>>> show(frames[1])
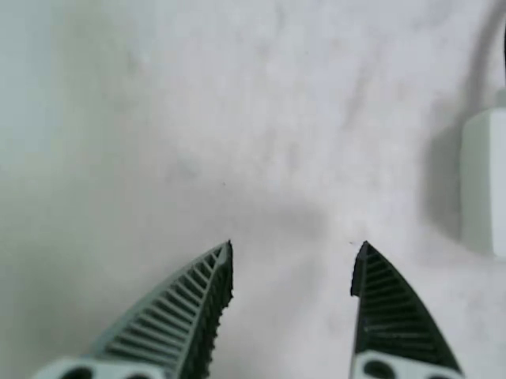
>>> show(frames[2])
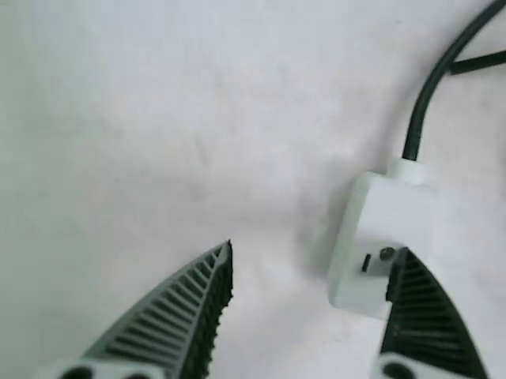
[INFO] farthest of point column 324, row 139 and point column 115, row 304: point column 115, row 304
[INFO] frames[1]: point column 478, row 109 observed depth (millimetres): 121
